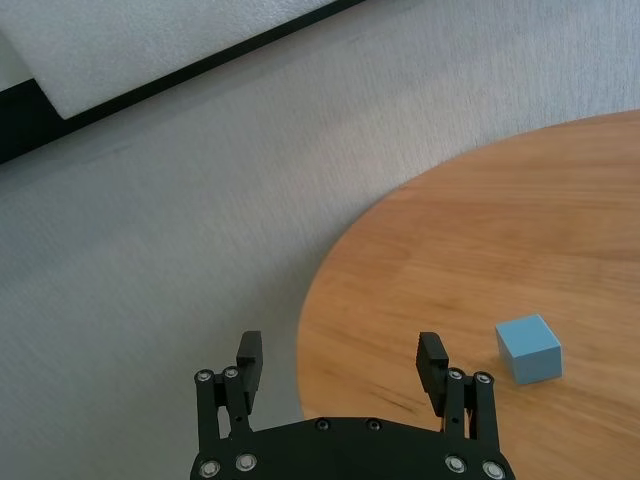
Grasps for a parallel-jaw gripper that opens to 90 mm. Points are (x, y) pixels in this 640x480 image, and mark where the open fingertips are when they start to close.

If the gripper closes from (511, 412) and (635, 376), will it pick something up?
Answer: No

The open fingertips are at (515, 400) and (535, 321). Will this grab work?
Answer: Yes

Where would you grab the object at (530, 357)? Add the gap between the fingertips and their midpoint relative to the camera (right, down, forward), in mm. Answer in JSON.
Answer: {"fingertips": [[490, 367], [567, 348]], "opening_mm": 52, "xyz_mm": [147, 78, 268]}

